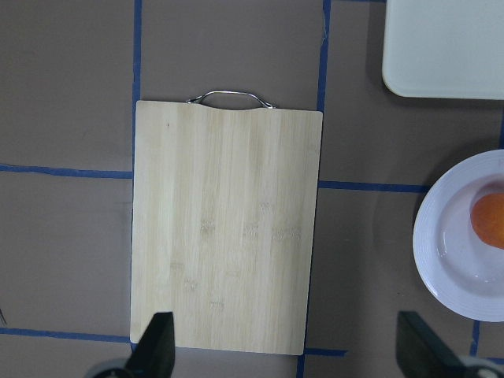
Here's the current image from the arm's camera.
Operator check: the cutting board at column 224, row 197 left or right of TCP?
A) right
B) left
Answer: B
How should the TCP move vertically in its camera image, up or down, to point straight at the cutting board at column 224, row 197?
A) down
B) up
Answer: B
Quick one: depth of the round plate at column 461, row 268?
A) 486 millimetres
B) 1028 millimetres
Answer: A
Please say distance from gripper finger tip until the orange.
A) 388 millimetres
B) 253 millimetres
Answer: A
How much does the wrist need to advance for the fingertips to be even with the cutting board at column 224, row 197?
A) 803 millimetres
B) 330 millimetres
C) 515 millimetres
D) 212 millimetres
Answer: B
Should you shift left or right to be lined up with the round plate?
A) right
B) left
Answer: A
